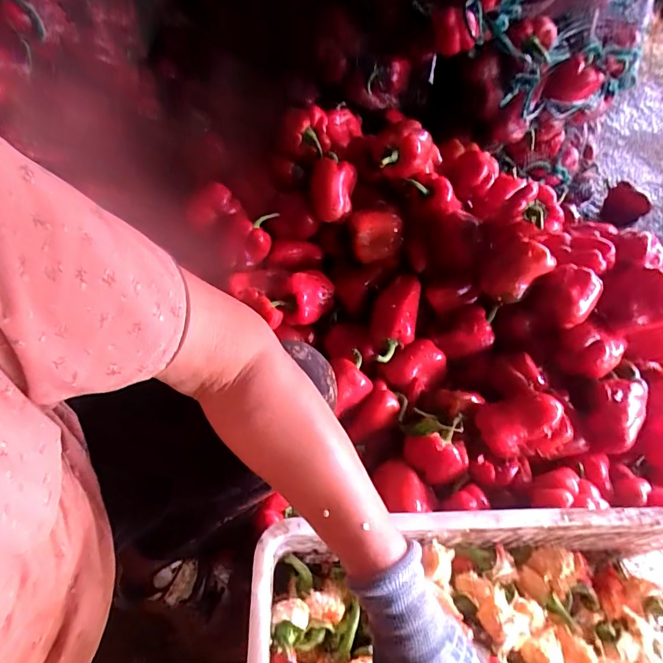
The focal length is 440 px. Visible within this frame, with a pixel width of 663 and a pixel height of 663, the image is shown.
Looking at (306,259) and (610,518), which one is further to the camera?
(306,259)

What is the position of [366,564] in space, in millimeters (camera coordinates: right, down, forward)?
(24, 159, 300)

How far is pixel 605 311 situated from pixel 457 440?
339 millimetres

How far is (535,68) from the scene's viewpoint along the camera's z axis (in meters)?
0.916

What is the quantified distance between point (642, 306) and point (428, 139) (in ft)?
1.513

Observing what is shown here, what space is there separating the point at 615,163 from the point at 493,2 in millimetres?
824

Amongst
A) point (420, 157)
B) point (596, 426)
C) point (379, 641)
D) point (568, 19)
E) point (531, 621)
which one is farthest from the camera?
point (568, 19)

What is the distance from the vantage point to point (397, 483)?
0.651 m

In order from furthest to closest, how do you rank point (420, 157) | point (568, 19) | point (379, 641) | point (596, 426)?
point (568, 19), point (420, 157), point (596, 426), point (379, 641)

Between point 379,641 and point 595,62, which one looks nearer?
point 379,641

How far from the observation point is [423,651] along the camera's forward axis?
0.280m

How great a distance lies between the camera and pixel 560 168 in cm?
109.9

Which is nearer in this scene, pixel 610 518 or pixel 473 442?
pixel 610 518

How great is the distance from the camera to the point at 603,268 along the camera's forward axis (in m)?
0.726

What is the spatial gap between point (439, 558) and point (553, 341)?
44.0cm

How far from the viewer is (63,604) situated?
0.319 m

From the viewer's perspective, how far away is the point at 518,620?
0.444 metres

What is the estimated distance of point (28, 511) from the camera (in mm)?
244

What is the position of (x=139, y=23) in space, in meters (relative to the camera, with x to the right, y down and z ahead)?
(-0.327, -0.524, 0.749)

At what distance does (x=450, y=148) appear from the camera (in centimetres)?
93.5

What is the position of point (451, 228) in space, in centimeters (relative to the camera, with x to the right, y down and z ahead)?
(21.2, -18.1, 77.7)

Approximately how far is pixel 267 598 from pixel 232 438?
18.9cm

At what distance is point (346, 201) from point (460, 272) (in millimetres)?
237
